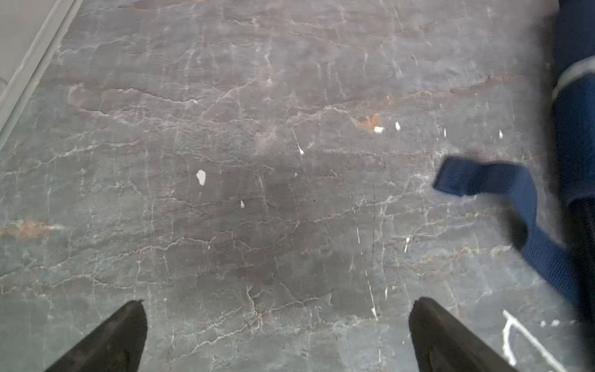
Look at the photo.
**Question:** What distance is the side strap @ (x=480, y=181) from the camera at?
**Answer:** 17.2 cm.

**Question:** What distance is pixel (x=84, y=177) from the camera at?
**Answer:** 17.8 cm.

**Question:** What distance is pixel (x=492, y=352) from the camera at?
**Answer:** 6.7 cm.

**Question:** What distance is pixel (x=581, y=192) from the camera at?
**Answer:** 17.1 cm.

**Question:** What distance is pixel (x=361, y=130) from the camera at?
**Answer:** 19.7 cm.

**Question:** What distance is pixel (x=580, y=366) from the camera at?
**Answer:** 16.6 cm.

